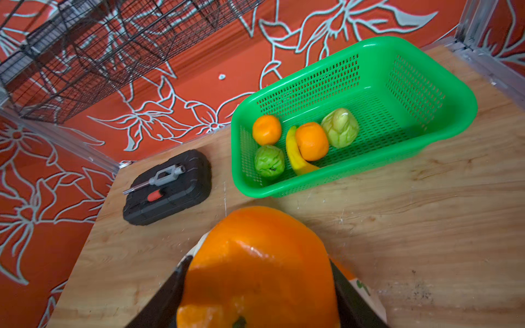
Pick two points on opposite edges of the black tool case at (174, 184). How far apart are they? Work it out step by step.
True size ≈ 25.6 cm
Edge pixels: (123, 208), (210, 169)
Size in the image = sqrt((210 - 123)^2 + (208 - 169)^2) = 95 px
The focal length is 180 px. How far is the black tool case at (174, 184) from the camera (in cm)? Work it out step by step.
Distance = focal length * true size / size in the image = 180 * 25.6 / 95 = 48.5 cm
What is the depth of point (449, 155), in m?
0.305
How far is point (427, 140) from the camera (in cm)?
24.0
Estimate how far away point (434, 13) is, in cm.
40.8
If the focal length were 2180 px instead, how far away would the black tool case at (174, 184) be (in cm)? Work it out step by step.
Distance = focal length * true size / size in the image = 2180 * 25.6 / 95 = 587.5 cm
